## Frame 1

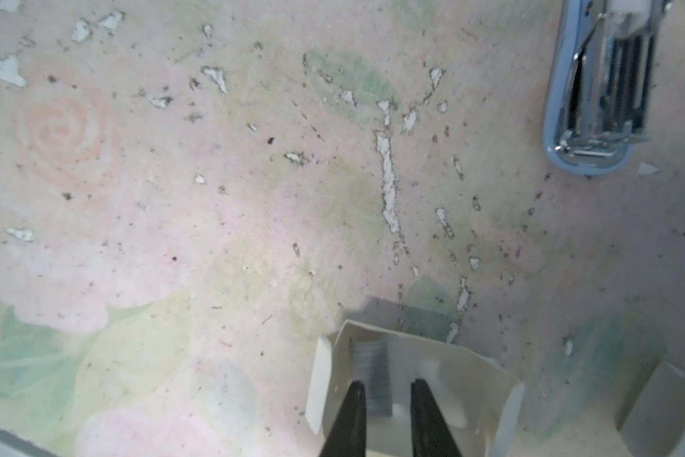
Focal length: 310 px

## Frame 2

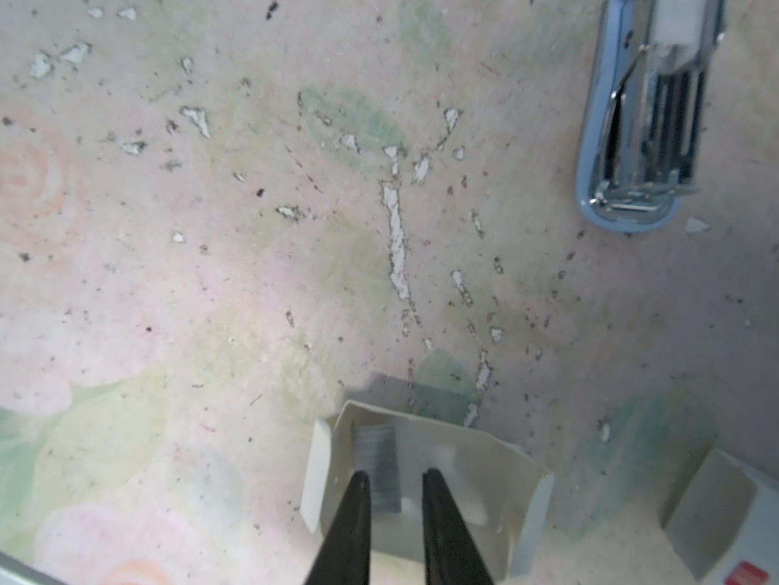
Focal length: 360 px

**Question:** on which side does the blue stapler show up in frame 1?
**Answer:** right

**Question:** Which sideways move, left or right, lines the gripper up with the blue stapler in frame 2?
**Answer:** right

